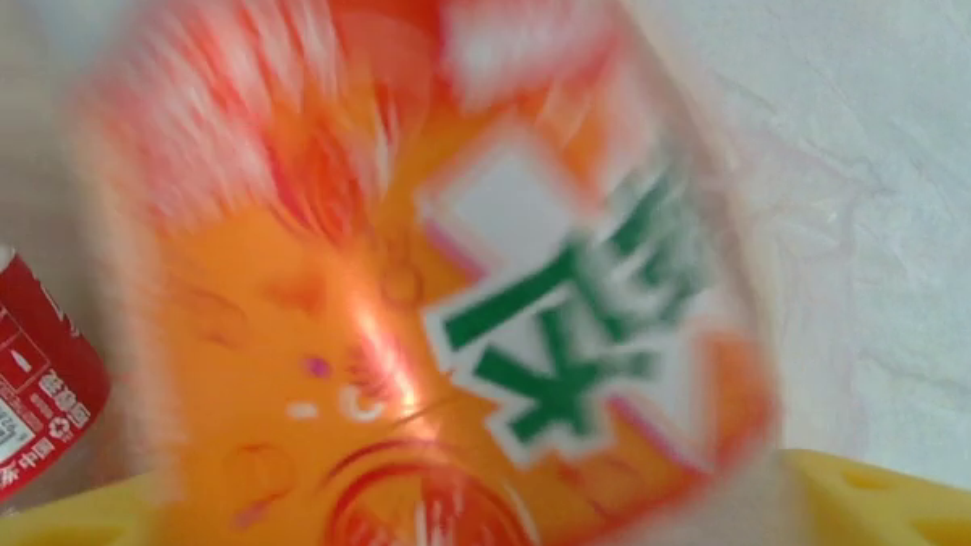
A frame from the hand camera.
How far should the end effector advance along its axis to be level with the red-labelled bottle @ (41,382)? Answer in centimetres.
Around 6.4 centimetres.
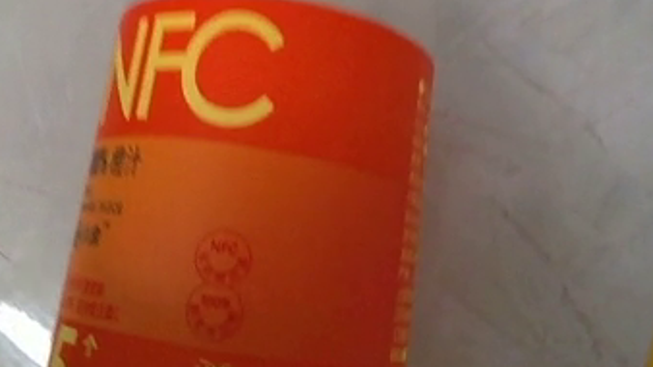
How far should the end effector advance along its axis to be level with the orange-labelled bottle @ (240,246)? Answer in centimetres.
Around 1.6 centimetres.
